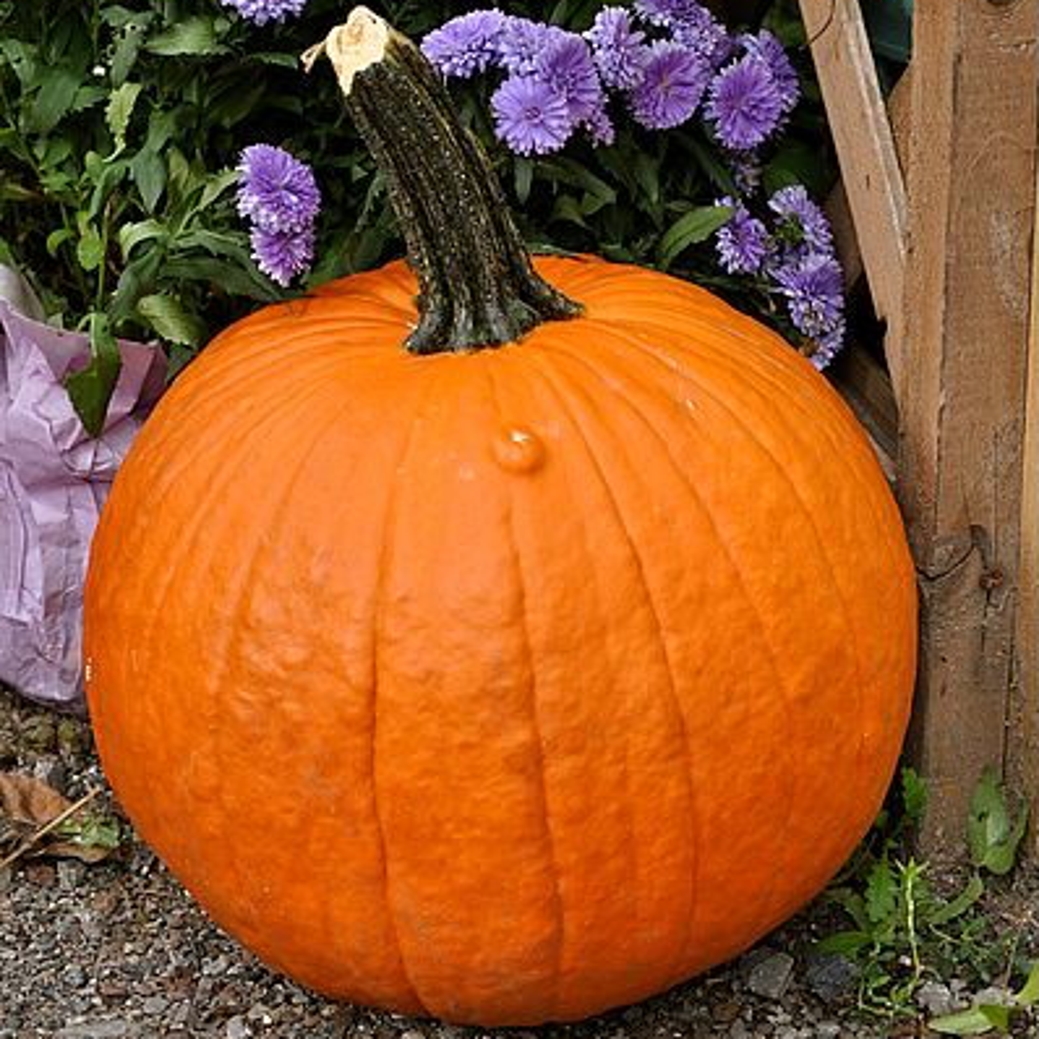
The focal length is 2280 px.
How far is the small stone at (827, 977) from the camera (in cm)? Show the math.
Edges: (804, 977), (857, 977)
Real size ~ 5.4 cm
Apparent size = 857 - 804 = 53 px
Distance = focal length * real size / apparent size = 2280 * 5.4 / 53 = 232.3 cm
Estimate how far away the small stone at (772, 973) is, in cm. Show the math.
Edges: (774, 953), (774, 1001)
Real size ~ 4.8 cm
Apparent size = 1001 - 953 = 48 px
Distance = focal length * real size / apparent size = 2280 * 4.8 / 48 = 228.0 cm
